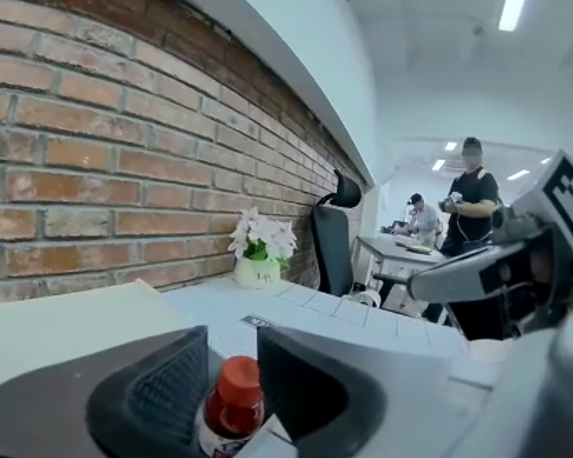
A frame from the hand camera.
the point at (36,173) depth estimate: 16.0 centimetres
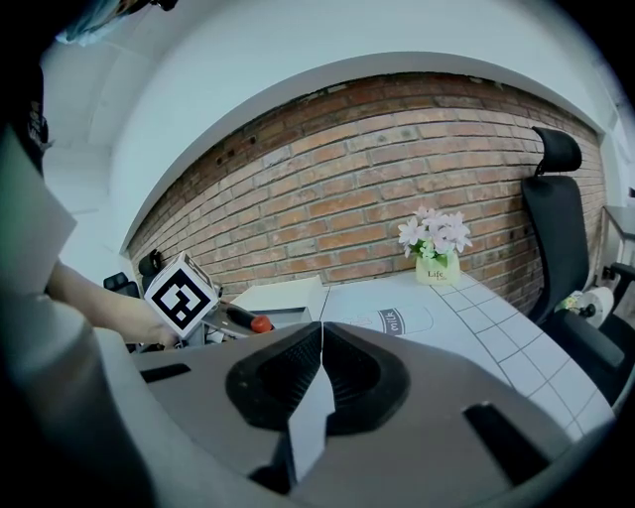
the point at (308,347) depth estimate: 7.9 centimetres
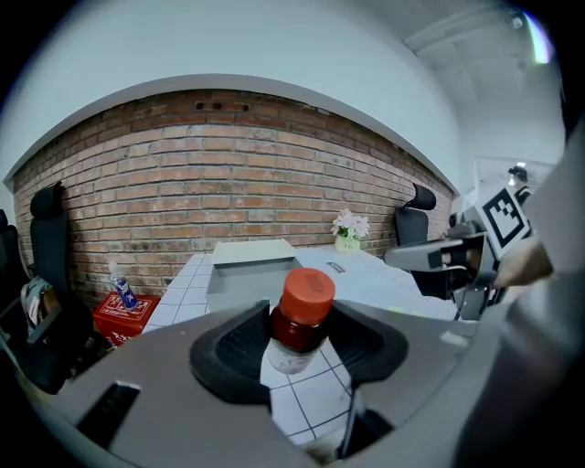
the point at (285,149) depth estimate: 55.2 centimetres
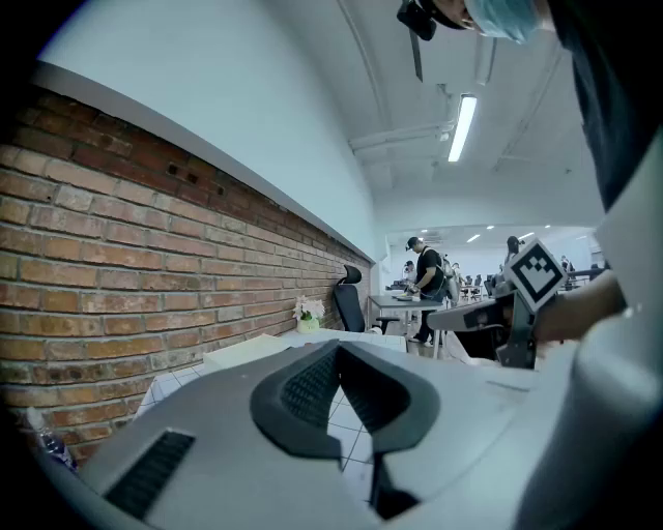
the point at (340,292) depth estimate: 134.3 centimetres
